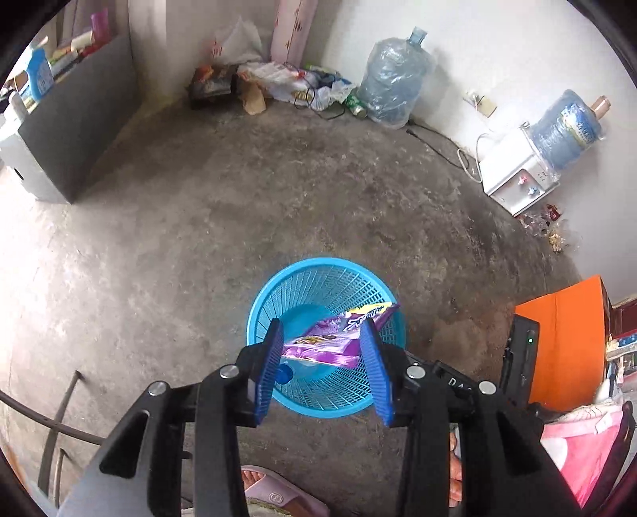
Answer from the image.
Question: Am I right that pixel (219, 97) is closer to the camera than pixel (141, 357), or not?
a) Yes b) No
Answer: b

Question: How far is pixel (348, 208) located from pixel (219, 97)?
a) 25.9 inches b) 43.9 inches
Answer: a

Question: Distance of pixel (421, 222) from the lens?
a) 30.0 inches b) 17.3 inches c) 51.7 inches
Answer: a

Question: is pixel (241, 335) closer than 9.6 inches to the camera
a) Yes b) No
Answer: b

